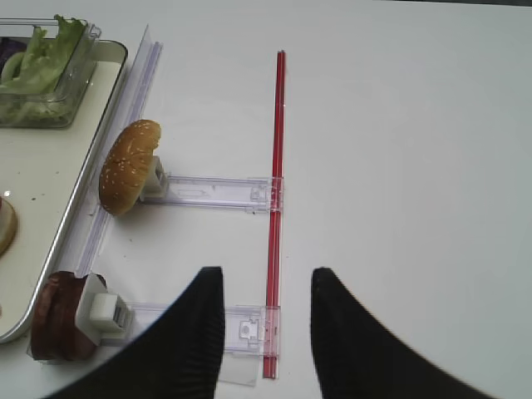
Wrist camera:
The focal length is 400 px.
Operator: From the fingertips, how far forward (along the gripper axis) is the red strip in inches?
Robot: 7.6
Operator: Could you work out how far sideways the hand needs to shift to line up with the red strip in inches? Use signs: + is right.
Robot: 0.2
